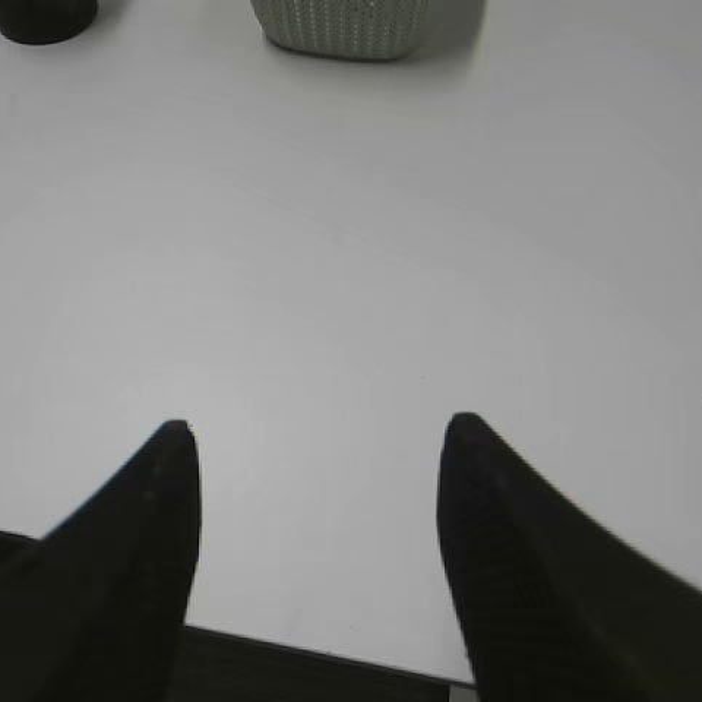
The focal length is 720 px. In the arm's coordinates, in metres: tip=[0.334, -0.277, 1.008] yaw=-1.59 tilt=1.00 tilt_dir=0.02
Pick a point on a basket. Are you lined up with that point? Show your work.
Basket: at (360, 29)
Spot straight below the gripper: (340, 664)
Offset right in the picture ≈ 0.024 m
Offset up in the picture ≈ 0.387 m
Picture right, in the arm's axes = (cos(yaw), sin(yaw)) = (cos(-1.59), sin(-1.59)) = (-0.019, -1.000)
Picture up, in the arm's axes = (-sin(yaw), cos(yaw)) = (1.000, -0.019)
Move = offset right × picture right + offset up × picture up = 0.024 × (-0.019, -1.000) + 0.387 × (1.000, -0.019) = (0.387, -0.031) m
Goal = tip + move = (0.334, -0.277) + (0.387, -0.031) = (0.721, -0.308) m
Distance to move = √(0.387² + (-0.031)²) = 0.388 m
Lined up (within 0.02 m)? 0.388 ≥ 0.02, so no
